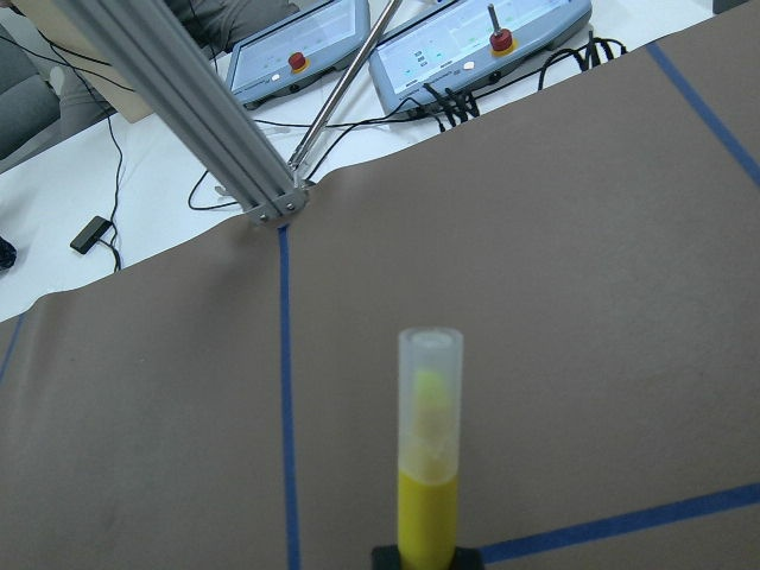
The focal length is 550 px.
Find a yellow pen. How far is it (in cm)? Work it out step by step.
Pixel: (429, 350)
Endpoints: (399, 448), (457, 449)
Size in pixels = sqrt((457 - 399)^2 + (449 - 448)^2) = 58 px
Physical size ≈ 1.5 cm
Depth = focal length * physical size / size in pixels = 550 * 1.5 / 58 = 14.2 cm
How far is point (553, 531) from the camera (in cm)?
32.4
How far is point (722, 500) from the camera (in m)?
0.298
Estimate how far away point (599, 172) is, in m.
0.458
